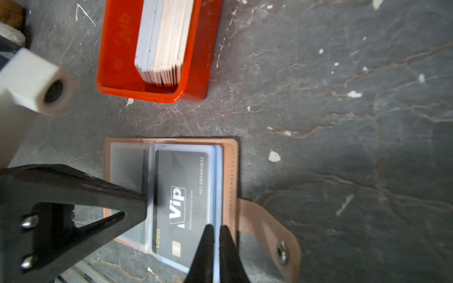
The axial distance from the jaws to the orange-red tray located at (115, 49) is 97 mm.
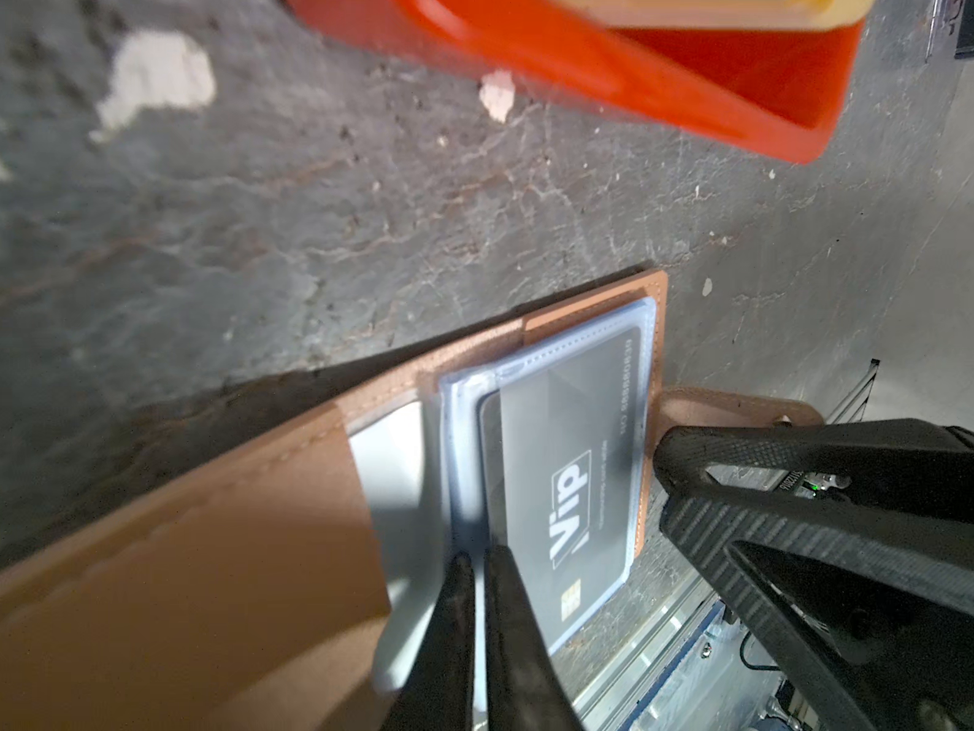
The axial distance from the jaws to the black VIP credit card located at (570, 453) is 21 mm.
